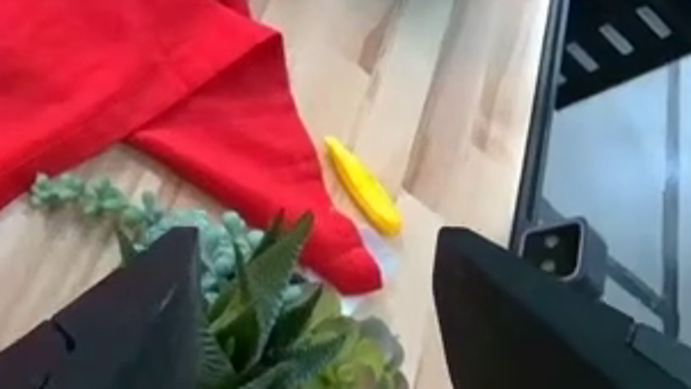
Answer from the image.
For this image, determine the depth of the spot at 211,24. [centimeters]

Around 38.3 cm

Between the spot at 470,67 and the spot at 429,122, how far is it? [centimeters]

Around 7.3 cm

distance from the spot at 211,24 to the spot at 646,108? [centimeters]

Around 262.2 cm

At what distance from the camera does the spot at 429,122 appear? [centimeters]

Around 49.2 cm

